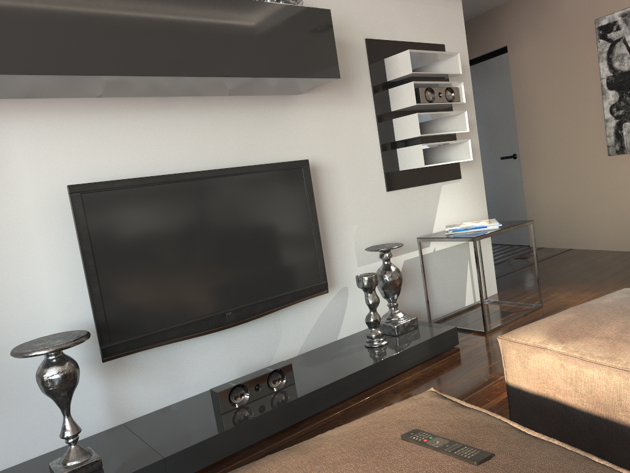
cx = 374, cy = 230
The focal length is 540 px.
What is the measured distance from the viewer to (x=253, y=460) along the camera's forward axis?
202cm

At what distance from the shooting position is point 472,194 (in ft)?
12.5

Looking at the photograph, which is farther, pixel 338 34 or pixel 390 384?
pixel 338 34

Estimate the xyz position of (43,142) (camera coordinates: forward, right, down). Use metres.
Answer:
(2.10, -1.28, -0.34)

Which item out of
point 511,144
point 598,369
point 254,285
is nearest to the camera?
point 598,369

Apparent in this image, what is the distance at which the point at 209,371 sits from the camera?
252cm

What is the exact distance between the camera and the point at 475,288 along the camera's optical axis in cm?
381

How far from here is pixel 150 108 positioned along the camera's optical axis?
2363mm

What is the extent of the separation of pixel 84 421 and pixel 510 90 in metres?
4.87

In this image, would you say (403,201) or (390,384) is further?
(403,201)

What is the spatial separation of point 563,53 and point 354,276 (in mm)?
3253

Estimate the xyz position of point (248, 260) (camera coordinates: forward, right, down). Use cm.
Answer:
(251, -59, 13)

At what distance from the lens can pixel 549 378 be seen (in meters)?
1.67

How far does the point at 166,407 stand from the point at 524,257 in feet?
12.2

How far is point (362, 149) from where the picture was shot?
10.3 ft

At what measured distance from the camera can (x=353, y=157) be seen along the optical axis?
10.2 ft

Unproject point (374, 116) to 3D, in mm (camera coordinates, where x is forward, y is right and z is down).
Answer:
(3217, 0, -683)

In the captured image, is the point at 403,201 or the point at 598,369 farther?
the point at 403,201

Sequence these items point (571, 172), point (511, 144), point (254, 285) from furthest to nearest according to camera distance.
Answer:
point (511, 144) > point (571, 172) > point (254, 285)

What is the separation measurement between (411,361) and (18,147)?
6.33 ft

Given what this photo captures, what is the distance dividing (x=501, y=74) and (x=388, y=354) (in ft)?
13.1

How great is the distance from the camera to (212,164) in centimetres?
255

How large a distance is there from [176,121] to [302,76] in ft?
1.97
